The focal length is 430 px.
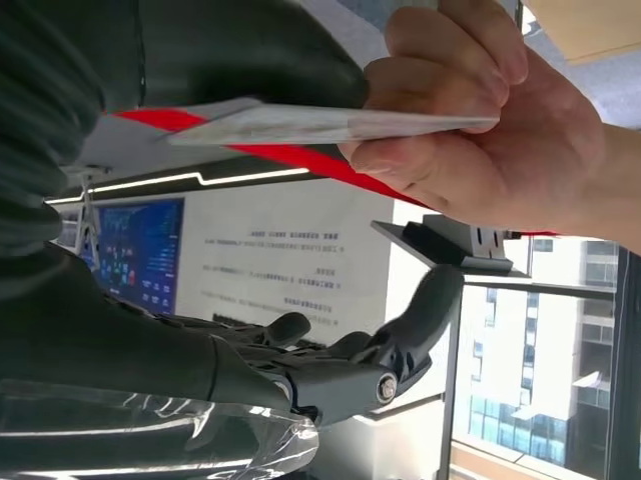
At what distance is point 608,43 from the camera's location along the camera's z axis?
469 mm

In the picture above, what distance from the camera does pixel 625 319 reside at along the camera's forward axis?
2.818 m

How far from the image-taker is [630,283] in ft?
9.358

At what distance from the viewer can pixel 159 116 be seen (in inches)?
29.11

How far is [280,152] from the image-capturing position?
891 mm
